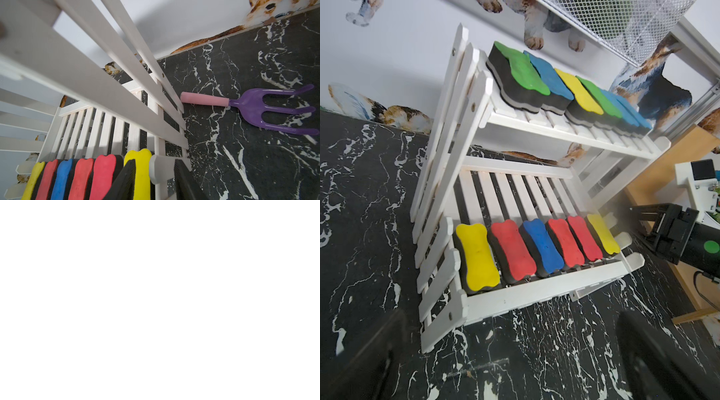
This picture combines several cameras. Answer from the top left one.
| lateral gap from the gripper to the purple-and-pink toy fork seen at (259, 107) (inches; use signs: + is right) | 8 |
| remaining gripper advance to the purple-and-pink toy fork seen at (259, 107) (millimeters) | 120 |
